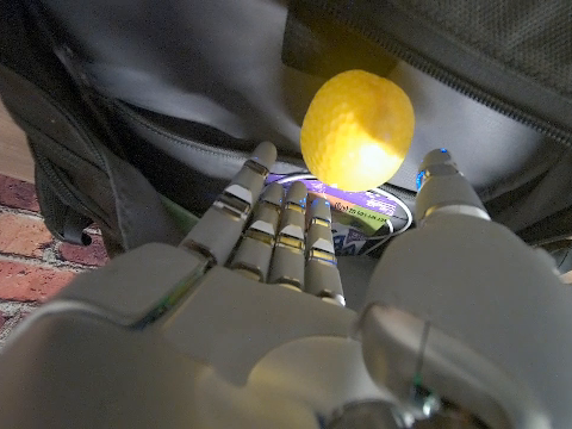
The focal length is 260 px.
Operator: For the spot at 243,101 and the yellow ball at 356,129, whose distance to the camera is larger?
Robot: spot at 243,101
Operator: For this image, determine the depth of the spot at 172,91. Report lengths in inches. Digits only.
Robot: 6.9
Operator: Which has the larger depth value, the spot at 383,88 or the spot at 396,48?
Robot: spot at 383,88
